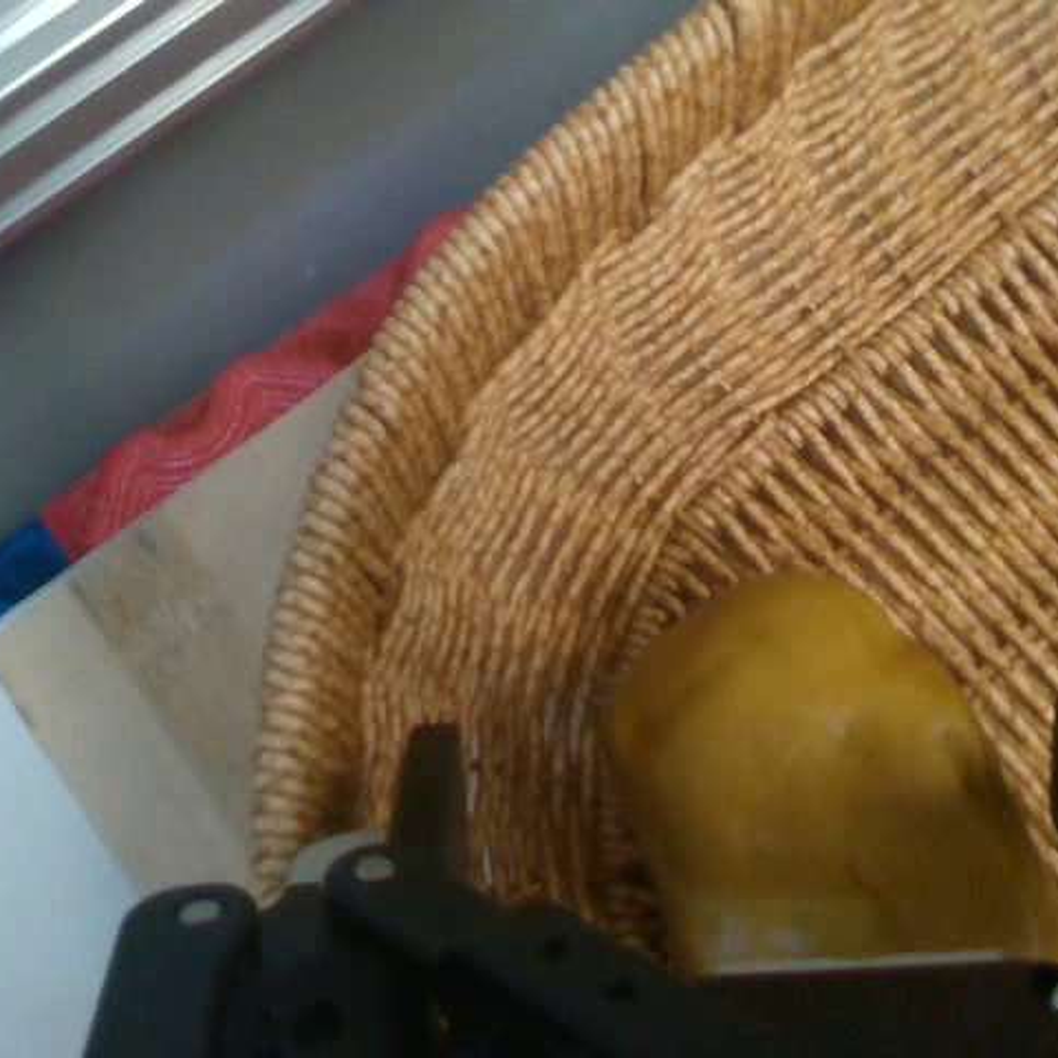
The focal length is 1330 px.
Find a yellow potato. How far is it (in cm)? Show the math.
Location: (821, 748)
Edge pixels: (661, 903), (988, 734)
Apparent span = √((988 − 661)² + (903 − 734)²) = 368 px
Real span ≈ 5.3 cm
Distance from the camera = focal length × real span ÷ apparent span = 1330 × 5.3 ÷ 368 = 19.2 cm
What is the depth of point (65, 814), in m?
0.250
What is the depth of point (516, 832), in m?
0.228
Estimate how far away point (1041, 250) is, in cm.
24.9
